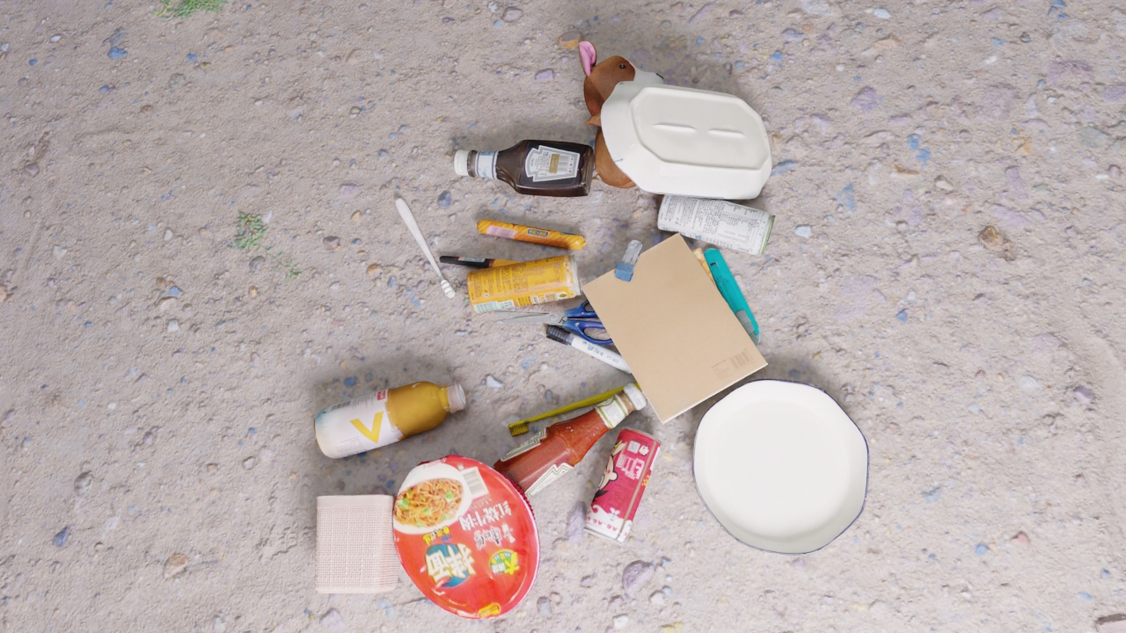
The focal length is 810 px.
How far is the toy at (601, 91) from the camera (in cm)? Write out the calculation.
Edges: (621, 56), (621, 188)
True size ≈ 18.1 cm
Size in the image = 188 - 56 = 132 px
Depth = focal length × true size / size in the image = 810 × 18.1 / 132 = 111.1 cm
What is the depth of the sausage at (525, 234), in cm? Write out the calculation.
Edges: (476, 225), (585, 244)
True size ≈ 15.2 cm
Size in the image = √((585 - 476)² + (244 - 225)²) = 111 px
Depth = focal length × true size / size in the image = 810 × 15.2 / 111 = 110.9 cm
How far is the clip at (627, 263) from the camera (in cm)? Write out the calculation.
Edges: (636, 239), (621, 280)
True size ≈ 5.6 cm
Size in the image = √((636 - 621)² + (280 - 239)²) = 44 px
Depth = focal length × true size / size in the image = 810 × 5.6 / 44 = 103.1 cm
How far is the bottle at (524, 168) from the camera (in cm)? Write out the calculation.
Edges: (453, 163), (594, 171)
True size ≈ 19.9 cm
Size in the image = √((594 - 453)² + (171 - 163)²) = 141 px
Depth = focal length × true size / size in the image = 810 × 19.9 / 141 = 114.3 cm
